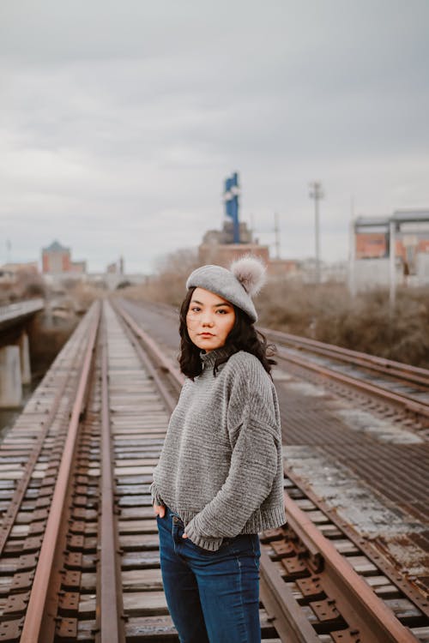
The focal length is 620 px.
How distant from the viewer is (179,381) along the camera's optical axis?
11.4 m

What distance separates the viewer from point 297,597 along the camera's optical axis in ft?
12.3

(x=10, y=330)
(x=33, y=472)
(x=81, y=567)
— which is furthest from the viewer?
(x=10, y=330)

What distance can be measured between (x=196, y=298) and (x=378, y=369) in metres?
11.1

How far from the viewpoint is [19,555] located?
4.52 metres

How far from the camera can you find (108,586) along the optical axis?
12.4ft

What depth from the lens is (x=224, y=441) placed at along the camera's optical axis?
2.00 metres

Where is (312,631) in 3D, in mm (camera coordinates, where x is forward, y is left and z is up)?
(3203, -504, -1591)

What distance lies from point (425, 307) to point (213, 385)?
76.0ft

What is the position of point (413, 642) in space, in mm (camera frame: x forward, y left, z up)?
(2859, -909, -1471)

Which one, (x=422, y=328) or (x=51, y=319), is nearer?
(x=422, y=328)

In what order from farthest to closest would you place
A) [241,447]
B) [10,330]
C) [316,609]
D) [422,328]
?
[10,330], [422,328], [316,609], [241,447]

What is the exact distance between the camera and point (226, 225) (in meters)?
67.4

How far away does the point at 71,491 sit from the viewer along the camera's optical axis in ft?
18.9

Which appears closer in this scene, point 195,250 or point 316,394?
point 316,394

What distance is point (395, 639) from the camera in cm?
291

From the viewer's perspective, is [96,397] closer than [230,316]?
No

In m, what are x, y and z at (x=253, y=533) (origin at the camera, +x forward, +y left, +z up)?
(2.02, -0.13, -0.69)

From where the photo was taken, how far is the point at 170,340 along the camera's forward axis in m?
21.4

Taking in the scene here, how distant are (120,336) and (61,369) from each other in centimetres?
964

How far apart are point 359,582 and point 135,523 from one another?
218 centimetres

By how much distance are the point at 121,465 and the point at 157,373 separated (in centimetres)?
711

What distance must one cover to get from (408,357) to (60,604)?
68.6 feet
